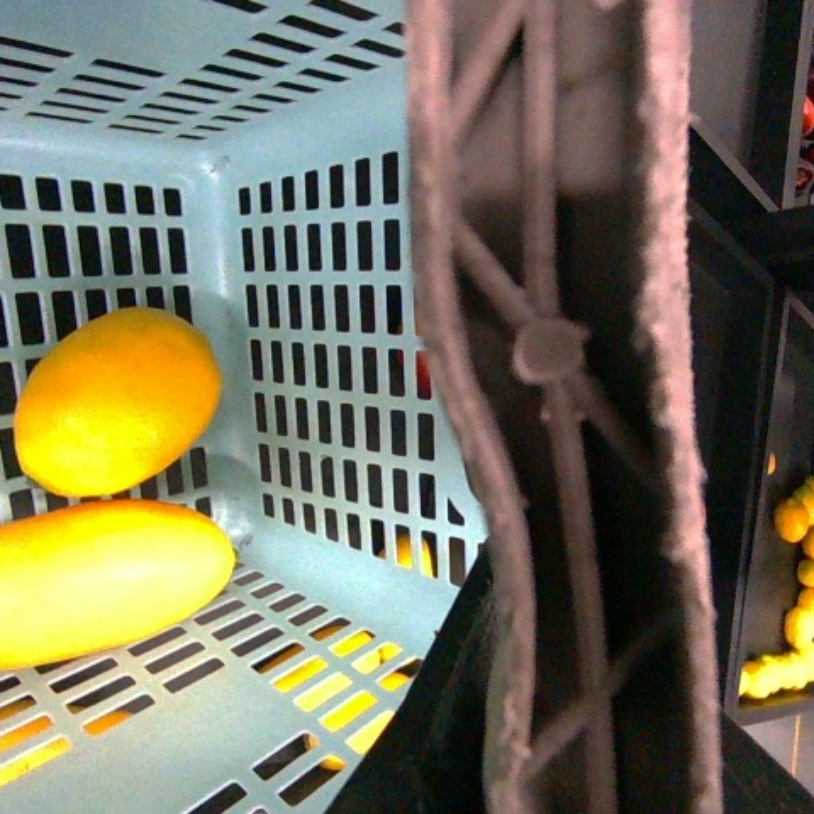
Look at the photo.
The true width of the lemon is 0.084 m.
Measured from the camera, the lemon is 0.252 m away.
